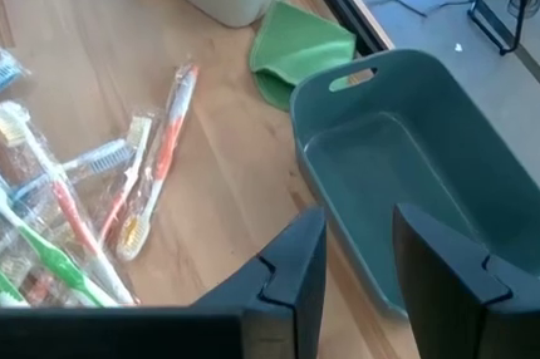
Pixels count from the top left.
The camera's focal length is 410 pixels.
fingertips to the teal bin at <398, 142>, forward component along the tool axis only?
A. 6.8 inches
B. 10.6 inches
B
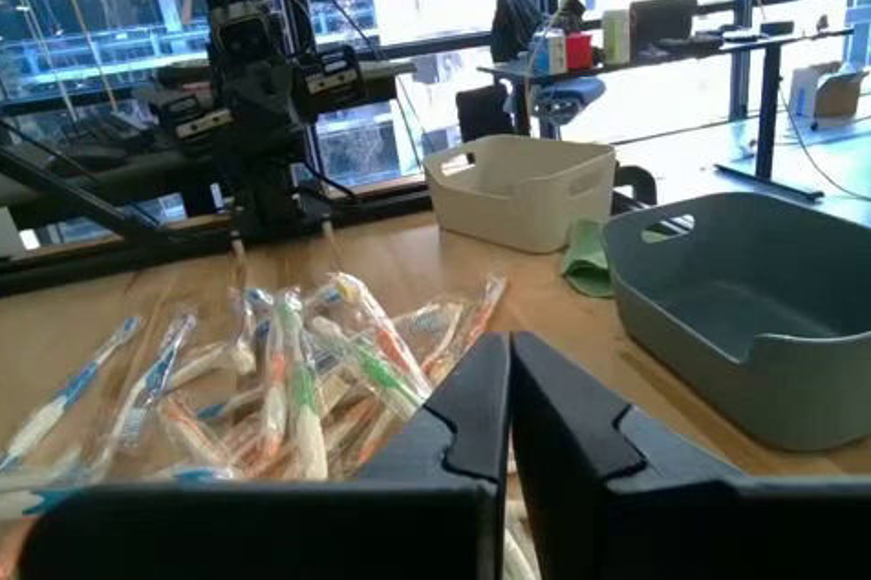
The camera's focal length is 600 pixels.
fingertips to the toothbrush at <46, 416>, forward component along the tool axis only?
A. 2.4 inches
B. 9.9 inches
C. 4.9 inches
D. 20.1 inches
B
